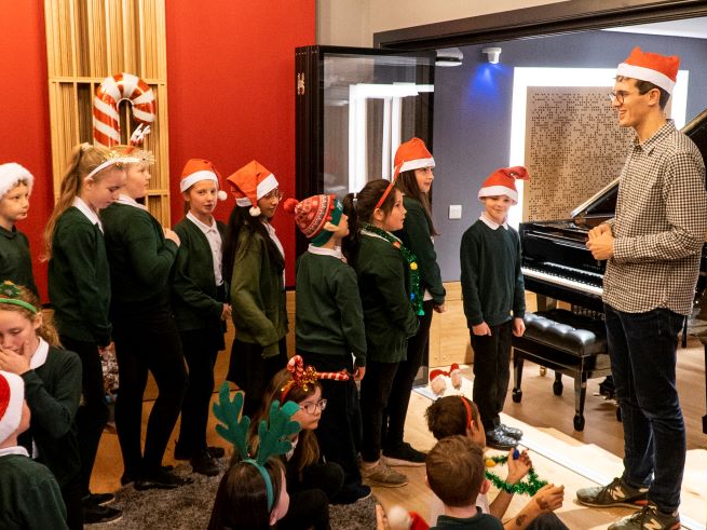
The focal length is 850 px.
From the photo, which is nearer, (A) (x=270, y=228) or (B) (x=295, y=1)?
(A) (x=270, y=228)

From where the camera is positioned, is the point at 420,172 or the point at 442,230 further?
the point at 442,230

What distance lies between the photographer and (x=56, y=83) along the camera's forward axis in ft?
15.0

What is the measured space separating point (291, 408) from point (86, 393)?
1.19m

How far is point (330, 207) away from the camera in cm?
341

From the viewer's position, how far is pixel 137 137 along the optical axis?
4.03 meters

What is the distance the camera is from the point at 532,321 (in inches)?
191

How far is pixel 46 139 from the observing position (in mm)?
4663

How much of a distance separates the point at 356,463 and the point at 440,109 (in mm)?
3020

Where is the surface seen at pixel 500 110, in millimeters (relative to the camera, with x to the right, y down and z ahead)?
(1050, -1104, 6144)

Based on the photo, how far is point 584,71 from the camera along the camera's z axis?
258 inches

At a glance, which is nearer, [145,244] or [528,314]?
[145,244]

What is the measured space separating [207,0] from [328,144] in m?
1.09

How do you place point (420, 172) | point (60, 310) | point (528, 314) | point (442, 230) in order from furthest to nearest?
point (442, 230)
point (528, 314)
point (420, 172)
point (60, 310)

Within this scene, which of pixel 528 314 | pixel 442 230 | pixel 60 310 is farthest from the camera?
pixel 442 230

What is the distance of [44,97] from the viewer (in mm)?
4628

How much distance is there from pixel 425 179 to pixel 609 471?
166 centimetres

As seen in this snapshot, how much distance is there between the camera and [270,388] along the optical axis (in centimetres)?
308

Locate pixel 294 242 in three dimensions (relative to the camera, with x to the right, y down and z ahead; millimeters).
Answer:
(-377, -144, 5418)

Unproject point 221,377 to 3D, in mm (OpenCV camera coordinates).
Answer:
(-800, 682, 5172)

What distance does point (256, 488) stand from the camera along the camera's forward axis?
2.27 metres

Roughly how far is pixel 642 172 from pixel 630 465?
125cm

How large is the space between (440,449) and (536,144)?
176 inches
